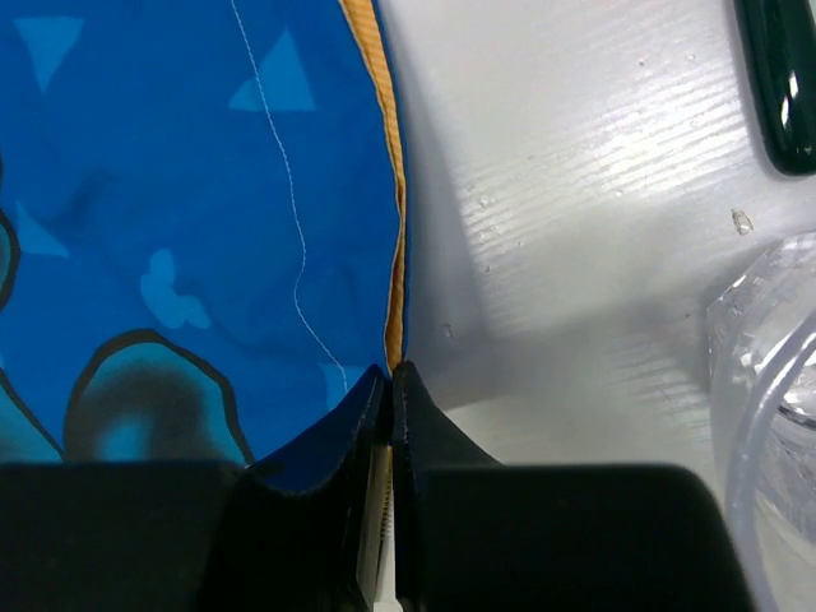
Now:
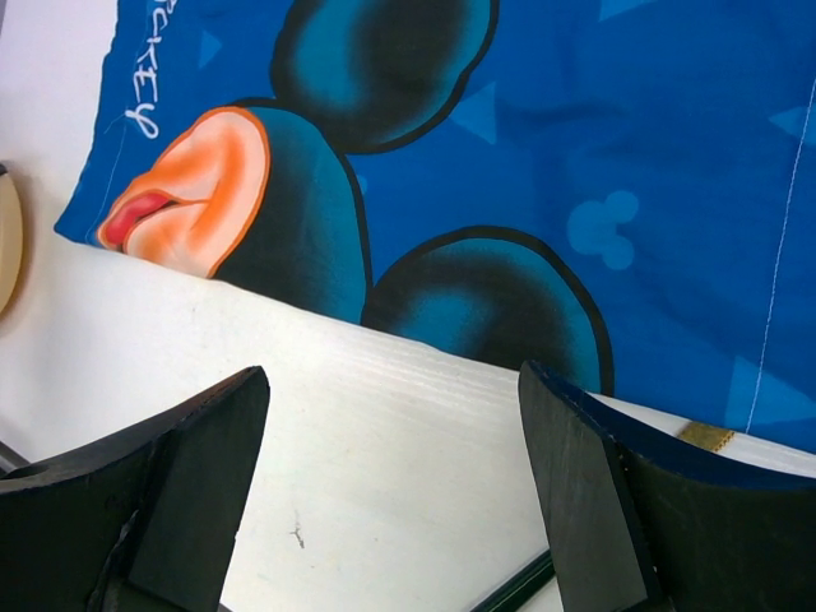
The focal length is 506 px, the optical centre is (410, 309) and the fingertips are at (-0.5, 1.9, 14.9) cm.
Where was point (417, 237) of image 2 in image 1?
[66, 384]
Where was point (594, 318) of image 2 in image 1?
[219, 384]
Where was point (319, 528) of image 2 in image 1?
out of view
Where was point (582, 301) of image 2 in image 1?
[207, 372]
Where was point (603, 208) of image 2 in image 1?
[154, 276]
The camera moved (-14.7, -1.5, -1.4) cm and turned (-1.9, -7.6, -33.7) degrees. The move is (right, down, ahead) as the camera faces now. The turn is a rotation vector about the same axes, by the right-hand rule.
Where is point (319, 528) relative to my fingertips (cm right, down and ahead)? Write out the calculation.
In image 1: out of view, so can't triangulate
Depth by eye ≈ 30.7 cm
Right of the camera = (x - centre x) · depth / focal length = (319 - 410) · 30.7 / 506 = -5.5 cm
Down from the camera = (y - centre y) · depth / focal length = (528 - 309) · 30.7 / 506 = 13.3 cm
Offset = (right, down, depth) - fingertips = (-5.5, 13.3, 30.7) - (-0.5, 1.9, 14.9) = (-5.0, 11.4, 15.8) cm
Is that point where the fingertips would close? no
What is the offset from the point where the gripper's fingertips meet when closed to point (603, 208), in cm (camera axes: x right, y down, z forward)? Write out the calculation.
In image 1: (154, 276)
Lens distortion: small
With the camera's turn undone = (154, 276) rotated by (1.9, 7.6, 33.7) degrees = (291, 150)
Disparity in x = 291 - 603 = -312 px
Pixels from centre = 291 - 410 = -119 px
Depth = (focal length · move right - pixels from centre · move ahead) / disparity = (506 · (-14.7) - (-119) · (-1.4)) / (-312) = (-7438.2 - 166.6) / (-312) = -7604.8 / (-312) = 24.4 cm
Right of the camera = (x - centre x) · depth / focal length = (603 - 410) · 24.4 / 506 = 9.3 cm
Down from the camera = (y - centre y) · depth / focal length = (208 - 309) · 24.4 / 506 = -4.9 cm
Offset = (right, down, depth) - fingertips = (9.3, -4.9, 24.4) - (-0.5, 1.9, 14.9) = (9.8, -6.8, 9.5) cm
Is that point where the fingertips would close? no
